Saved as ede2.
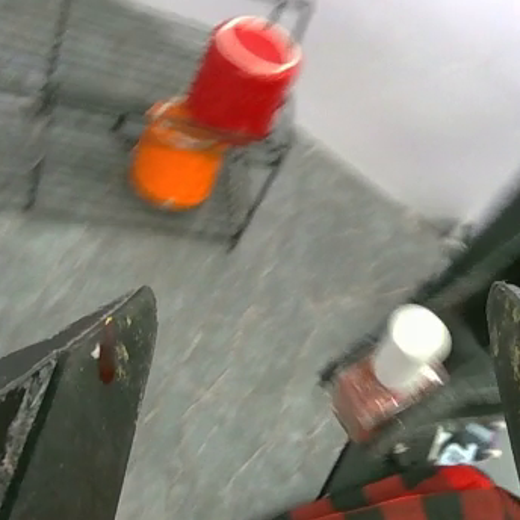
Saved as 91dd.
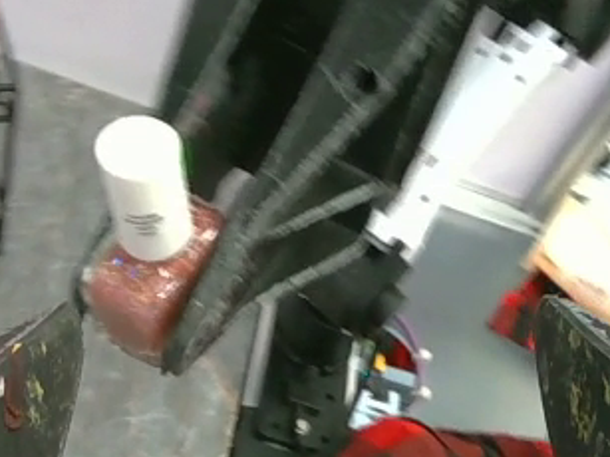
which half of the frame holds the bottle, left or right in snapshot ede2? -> right
